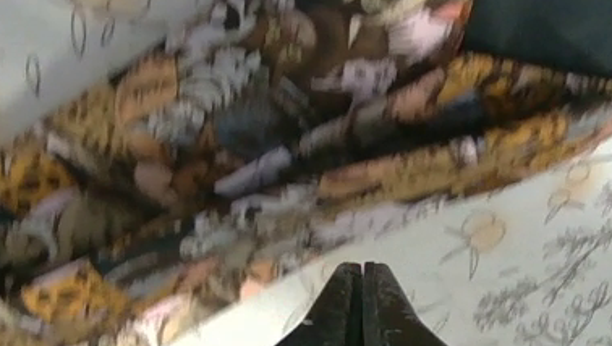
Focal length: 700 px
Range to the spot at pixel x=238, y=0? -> 13.7 cm, roughly.
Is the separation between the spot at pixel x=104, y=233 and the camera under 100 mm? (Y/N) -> N
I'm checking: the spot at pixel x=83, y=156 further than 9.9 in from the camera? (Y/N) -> N
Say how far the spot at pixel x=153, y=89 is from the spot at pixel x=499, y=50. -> roughly 7.5 cm
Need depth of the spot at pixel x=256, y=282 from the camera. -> 18.8 cm, roughly.
